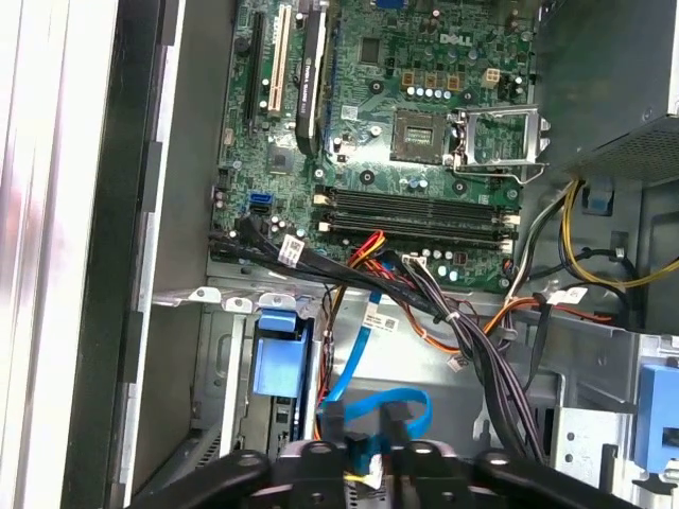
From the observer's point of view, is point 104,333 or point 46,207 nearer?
point 104,333

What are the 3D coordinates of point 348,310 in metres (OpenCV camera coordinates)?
(0.010, 0.043, 0.354)

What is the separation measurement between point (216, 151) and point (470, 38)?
22.8 cm

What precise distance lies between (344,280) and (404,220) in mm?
90

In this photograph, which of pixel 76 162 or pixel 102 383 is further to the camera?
pixel 76 162

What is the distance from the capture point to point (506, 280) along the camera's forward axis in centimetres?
33.9

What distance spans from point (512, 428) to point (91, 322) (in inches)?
8.65

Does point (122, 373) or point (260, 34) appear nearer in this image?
point (122, 373)

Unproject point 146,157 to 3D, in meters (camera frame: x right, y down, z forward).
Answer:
(-0.085, -0.045, 0.187)

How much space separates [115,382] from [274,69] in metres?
0.257

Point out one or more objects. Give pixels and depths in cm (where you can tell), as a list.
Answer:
- blue wire (367, 407)
- carrier (280, 361): 19.9 cm

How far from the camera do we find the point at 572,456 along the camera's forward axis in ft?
0.636

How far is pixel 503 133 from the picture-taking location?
13.54 inches

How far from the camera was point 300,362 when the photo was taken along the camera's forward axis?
0.653 feet

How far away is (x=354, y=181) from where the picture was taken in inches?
13.51

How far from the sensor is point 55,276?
0.359 meters

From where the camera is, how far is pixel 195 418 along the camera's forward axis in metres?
0.350

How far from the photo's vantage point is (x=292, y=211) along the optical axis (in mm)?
341
